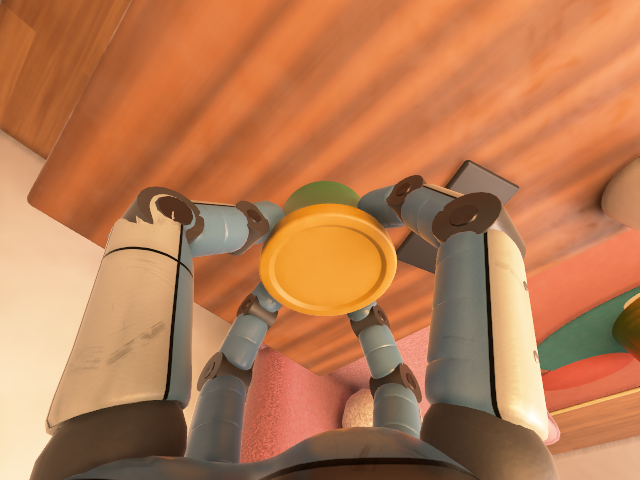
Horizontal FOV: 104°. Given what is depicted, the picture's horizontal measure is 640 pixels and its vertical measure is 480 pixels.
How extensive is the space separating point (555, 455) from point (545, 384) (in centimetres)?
209.7

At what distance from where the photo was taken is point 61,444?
0.111 ft

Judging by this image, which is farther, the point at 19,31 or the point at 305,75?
the point at 19,31

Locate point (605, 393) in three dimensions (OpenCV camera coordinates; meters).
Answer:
(2.576, 1.385, 2.263)

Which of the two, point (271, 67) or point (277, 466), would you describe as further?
point (271, 67)

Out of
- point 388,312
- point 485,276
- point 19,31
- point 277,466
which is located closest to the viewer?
point 277,466

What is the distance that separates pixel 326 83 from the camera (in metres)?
0.224

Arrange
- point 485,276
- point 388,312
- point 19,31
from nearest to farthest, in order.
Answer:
point 485,276
point 388,312
point 19,31

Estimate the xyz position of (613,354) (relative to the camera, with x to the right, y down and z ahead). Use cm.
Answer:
(221.1, 86.2, 188.9)

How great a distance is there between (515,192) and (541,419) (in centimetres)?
30.7

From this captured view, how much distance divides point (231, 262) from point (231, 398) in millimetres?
251

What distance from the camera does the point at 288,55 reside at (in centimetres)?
21.3

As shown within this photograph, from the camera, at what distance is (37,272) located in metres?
0.859

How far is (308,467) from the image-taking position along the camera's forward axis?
0.026 metres

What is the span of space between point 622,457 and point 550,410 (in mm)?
1471

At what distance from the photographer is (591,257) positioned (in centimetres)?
139.7

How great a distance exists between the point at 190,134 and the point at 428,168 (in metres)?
0.245

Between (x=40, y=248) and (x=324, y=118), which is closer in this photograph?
(x=324, y=118)

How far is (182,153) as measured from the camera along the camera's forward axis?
0.256m

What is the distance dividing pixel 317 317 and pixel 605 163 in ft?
1.284

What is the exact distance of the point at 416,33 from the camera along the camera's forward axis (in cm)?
20.5

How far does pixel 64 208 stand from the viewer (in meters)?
0.289

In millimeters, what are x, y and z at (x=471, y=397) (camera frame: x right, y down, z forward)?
(25, 26, 41)
